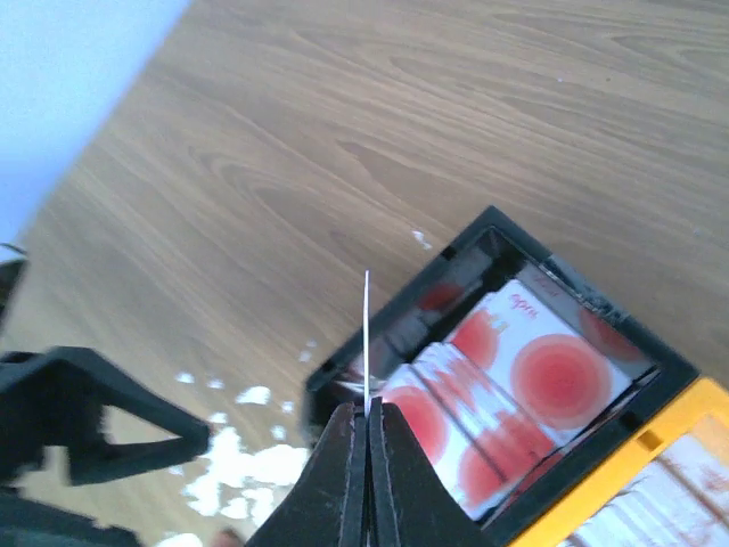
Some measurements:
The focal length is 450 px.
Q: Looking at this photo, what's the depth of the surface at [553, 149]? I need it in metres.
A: ~0.315 metres
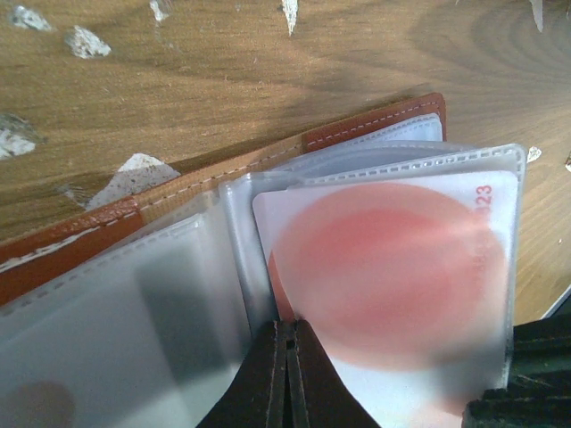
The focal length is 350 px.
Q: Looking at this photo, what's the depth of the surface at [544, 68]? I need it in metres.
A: ~0.168 metres
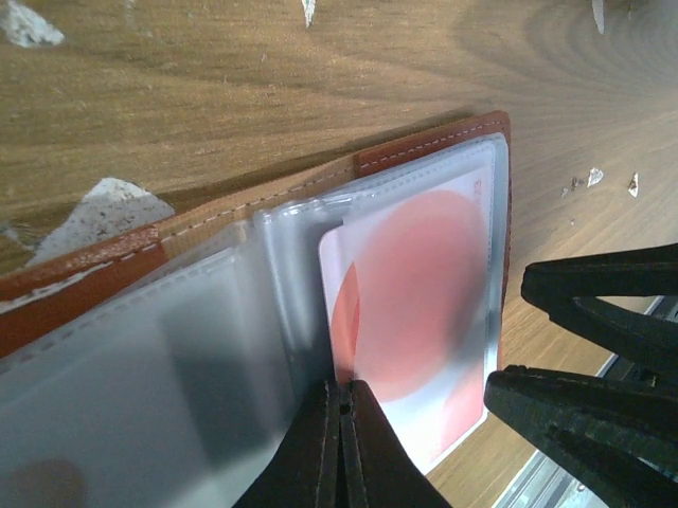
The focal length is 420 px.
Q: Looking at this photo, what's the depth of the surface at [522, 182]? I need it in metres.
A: ~0.144 metres
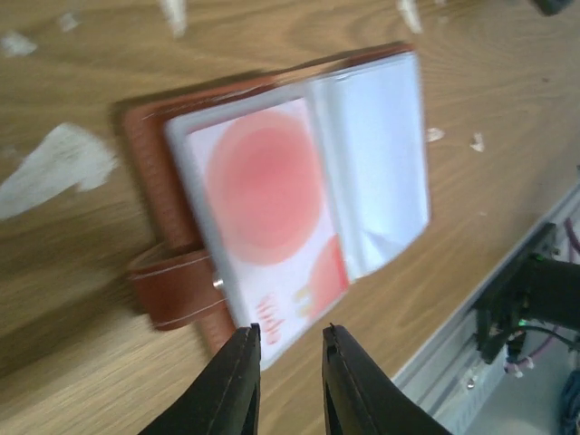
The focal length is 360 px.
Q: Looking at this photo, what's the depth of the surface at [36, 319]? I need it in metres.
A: ~0.095 metres
